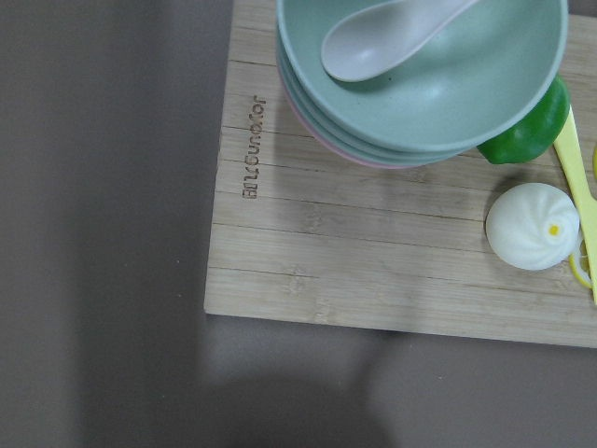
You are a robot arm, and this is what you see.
For this image, is the camera closer to pixel (104, 296) or not, when compared with pixel (370, 119)? Write 1 for yes and 0 for no.
0

Measure the straight-line distance from pixel (532, 391) to pixel (104, 296). (in cm) No need to be exact. Leave out the unit.
33

Say the depth of pixel (230, 429). (in cm) No need to be exact. Leave out the unit.
33

Can you tell how far pixel (131, 331) is from the camera, in cm? No need to be exact. Leave out the unit.
32

How far does the camera sit from pixel (265, 248), in cm? No need to be exact. Leave out the unit.
30

Find the distance between pixel (39, 342) and the camera. (in cm) No need to be exact. Leave out the unit.
32

Pixel (532, 391) is how far from the camera, in cm? No need to be exact. Leave out the unit.
33

